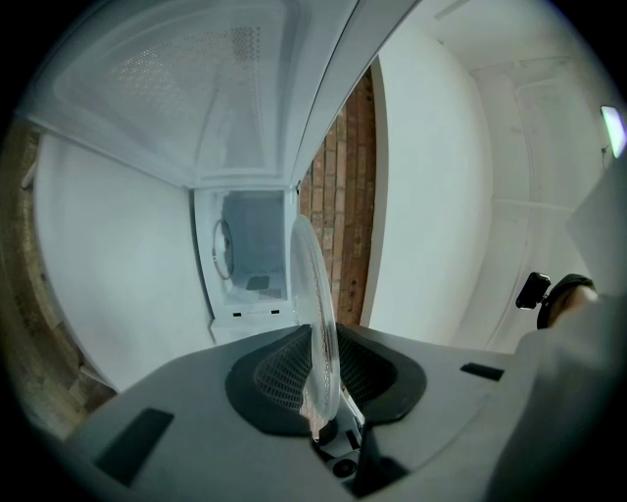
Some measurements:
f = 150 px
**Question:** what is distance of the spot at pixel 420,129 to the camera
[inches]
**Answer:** 22.8 inches from the camera.

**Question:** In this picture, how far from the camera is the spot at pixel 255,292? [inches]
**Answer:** It's roughly 15.1 inches from the lens.

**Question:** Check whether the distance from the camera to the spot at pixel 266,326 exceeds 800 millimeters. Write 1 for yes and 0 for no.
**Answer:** 0

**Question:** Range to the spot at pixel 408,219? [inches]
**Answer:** Somewhere near 25.9 inches.

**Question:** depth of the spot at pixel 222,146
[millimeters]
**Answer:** About 163 millimeters.

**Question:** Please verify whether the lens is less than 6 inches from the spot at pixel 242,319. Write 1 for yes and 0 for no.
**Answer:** 0

